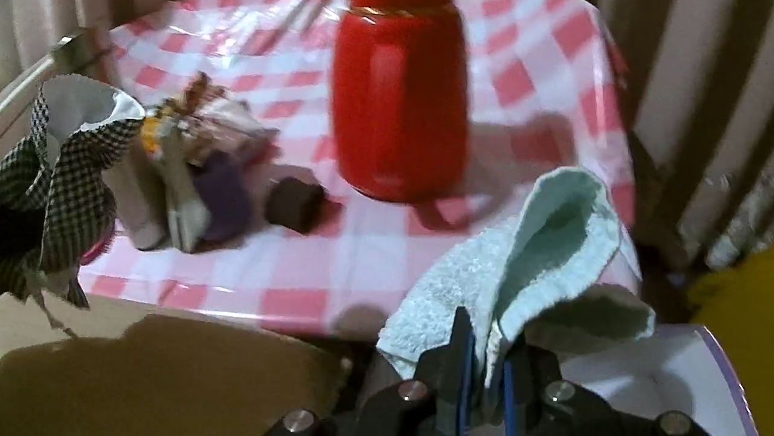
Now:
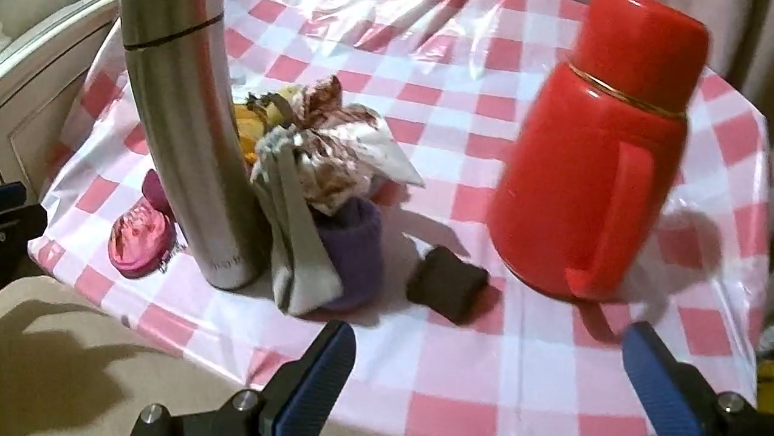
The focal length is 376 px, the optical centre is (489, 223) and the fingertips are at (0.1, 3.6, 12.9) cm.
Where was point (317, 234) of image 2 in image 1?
[189, 179]
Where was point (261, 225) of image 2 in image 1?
[165, 193]
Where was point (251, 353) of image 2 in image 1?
[159, 285]
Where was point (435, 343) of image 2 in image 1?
[287, 251]
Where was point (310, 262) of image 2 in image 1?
[187, 200]
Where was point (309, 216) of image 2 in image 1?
[185, 169]
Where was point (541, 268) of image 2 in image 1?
[363, 176]
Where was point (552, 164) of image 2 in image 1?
[343, 86]
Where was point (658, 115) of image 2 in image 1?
[405, 19]
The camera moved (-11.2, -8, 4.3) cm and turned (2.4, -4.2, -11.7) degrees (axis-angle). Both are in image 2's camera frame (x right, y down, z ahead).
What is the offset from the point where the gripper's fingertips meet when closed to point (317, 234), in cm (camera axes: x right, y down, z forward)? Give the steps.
Match in image 1: (189, 179)
Lens distortion: too large to triangulate
Estimated depth: about 21.1 cm
Right of the camera: about -10.4 cm
Down from the camera: about 0.6 cm
Offset = (right, down, depth) - fingertips = (-10.4, 0.6, 21.1) - (0.1, 3.6, 12.9) = (-10.5, -3.0, 8.2) cm
If I closed now, would that point be between the fingertips? no
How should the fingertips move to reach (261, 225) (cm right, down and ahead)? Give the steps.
Match in image 1: (165, 193)
Lens distortion: too large to triangulate
Estimated depth: about 23.9 cm
Right of the camera: about -16.7 cm
Down from the camera: about 0.2 cm
Offset = (right, down, depth) - fingertips = (-16.7, 0.2, 23.9) - (0.1, 3.6, 12.9) = (-16.8, -3.4, 11.0) cm
If I closed now, would that point be between the fingertips? no
